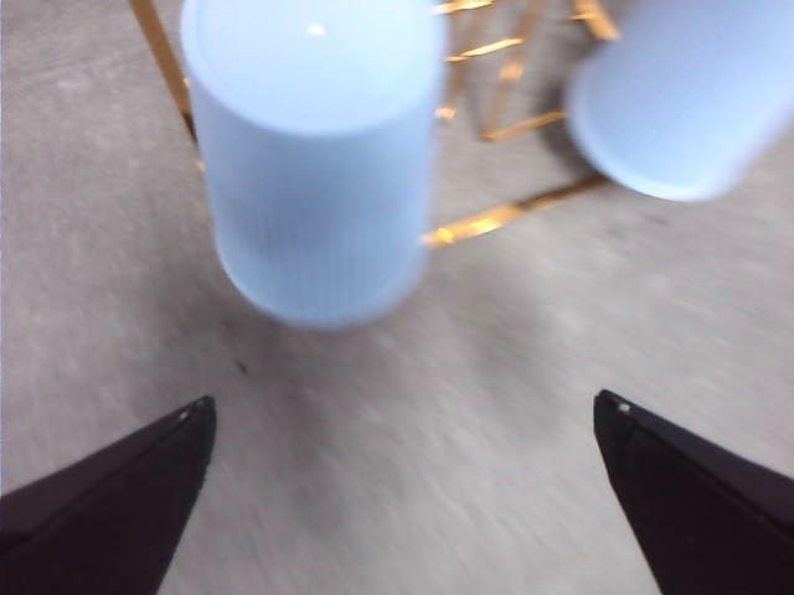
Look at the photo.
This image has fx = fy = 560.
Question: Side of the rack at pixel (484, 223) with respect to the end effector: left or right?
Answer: Right.

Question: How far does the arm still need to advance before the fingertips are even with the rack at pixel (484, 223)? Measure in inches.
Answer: About 6.5 inches.

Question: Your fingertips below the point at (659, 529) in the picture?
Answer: No.

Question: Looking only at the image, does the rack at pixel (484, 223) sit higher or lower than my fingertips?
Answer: Higher.

